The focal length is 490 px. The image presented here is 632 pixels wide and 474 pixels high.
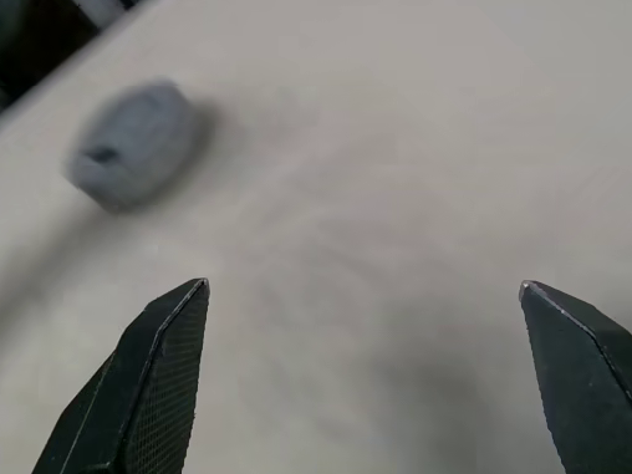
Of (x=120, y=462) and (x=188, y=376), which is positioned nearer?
(x=120, y=462)

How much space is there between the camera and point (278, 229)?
220 millimetres

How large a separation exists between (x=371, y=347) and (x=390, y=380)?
14 millimetres

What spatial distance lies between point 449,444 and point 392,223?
87 millimetres

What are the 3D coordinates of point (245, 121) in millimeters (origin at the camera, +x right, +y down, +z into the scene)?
(-42, -70, 294)

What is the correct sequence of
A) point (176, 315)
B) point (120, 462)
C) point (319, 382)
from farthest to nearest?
point (319, 382), point (176, 315), point (120, 462)

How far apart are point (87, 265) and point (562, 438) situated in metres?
0.268

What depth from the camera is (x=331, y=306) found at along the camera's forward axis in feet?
0.589

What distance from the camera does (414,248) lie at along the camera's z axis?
178 millimetres

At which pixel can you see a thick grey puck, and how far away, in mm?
(134,144), 296 mm

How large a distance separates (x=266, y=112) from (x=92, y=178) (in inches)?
4.51

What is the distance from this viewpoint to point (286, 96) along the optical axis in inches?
11.34

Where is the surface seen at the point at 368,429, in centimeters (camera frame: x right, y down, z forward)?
(1.5, 5.6, 14.4)

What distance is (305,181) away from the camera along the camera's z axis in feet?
0.763

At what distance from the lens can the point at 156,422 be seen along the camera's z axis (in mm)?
71

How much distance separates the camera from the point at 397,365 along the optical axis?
0.501 ft

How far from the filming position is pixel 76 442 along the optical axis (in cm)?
6.3
